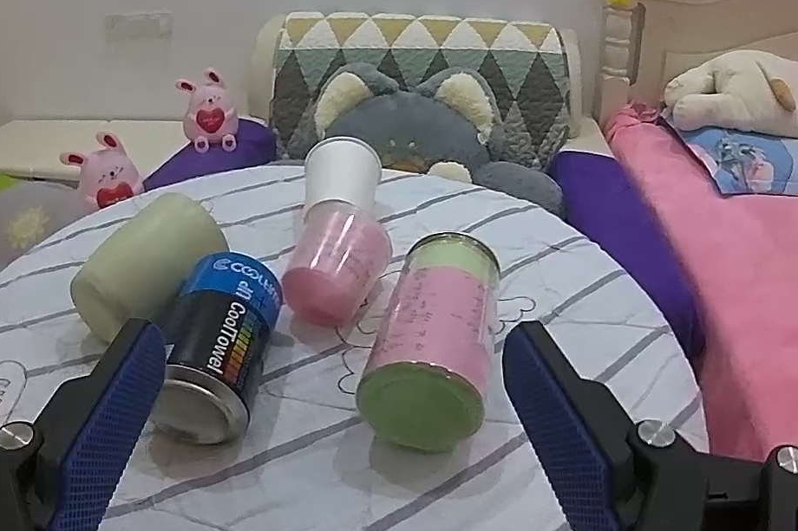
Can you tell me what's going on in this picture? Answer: A gripper's two blue-padded fingers reach over a round table with several cups and canisters on it, with stuffed toys and a pink-covered bed behind.
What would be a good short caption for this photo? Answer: Cups and canisters on a striped round tabletop in a room with plush toys.
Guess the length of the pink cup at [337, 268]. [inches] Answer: 3.4
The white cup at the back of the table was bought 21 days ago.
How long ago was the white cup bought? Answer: 21 days ago
